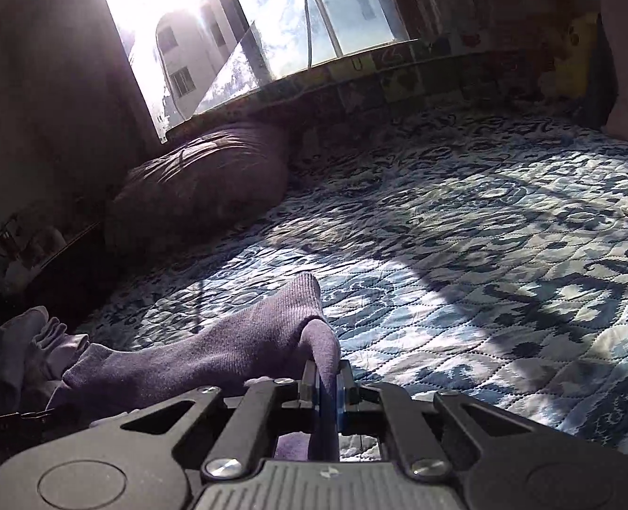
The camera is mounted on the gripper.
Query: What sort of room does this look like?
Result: A sunlit bedroom
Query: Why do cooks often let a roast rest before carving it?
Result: Resting helps the meat hold on to its juices when it is sliced.
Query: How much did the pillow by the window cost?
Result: Can't tell from a photo
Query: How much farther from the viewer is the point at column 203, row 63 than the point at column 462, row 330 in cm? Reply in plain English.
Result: Depth difference is 106 cm.
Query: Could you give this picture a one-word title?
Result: Laundry
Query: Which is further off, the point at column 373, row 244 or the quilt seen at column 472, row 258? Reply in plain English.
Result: I'd go with the point at column 373, row 244.
